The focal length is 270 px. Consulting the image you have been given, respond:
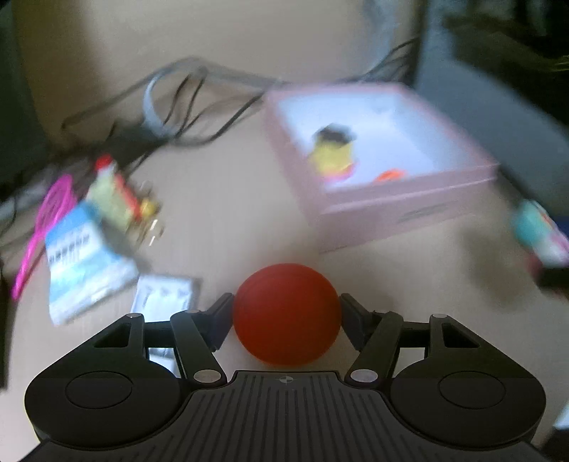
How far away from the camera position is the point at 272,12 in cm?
27.4

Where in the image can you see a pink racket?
(46, 220)

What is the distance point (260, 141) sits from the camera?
0.277m

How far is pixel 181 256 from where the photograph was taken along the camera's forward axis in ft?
0.604

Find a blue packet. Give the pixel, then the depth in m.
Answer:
(82, 263), 0.171 m

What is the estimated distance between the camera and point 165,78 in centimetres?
28.3

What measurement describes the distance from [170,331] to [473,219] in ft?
0.841

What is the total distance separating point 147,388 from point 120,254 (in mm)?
167

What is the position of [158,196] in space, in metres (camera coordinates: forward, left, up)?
(0.225, 0.123, 0.042)

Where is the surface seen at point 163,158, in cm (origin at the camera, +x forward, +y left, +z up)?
(26.5, 14.3, 9.3)

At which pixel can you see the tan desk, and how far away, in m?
(221, 199), 0.221 m

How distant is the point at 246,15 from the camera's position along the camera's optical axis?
0.864ft

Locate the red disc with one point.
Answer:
(286, 315)

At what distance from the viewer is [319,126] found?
1.013ft

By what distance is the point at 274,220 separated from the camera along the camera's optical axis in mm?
207

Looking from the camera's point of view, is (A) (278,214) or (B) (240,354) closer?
(B) (240,354)

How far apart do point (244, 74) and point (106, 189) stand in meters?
0.247

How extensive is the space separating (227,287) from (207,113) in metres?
0.274

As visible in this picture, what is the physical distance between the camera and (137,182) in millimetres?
240

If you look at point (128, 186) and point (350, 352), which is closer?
point (350, 352)

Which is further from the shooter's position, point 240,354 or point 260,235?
point 260,235
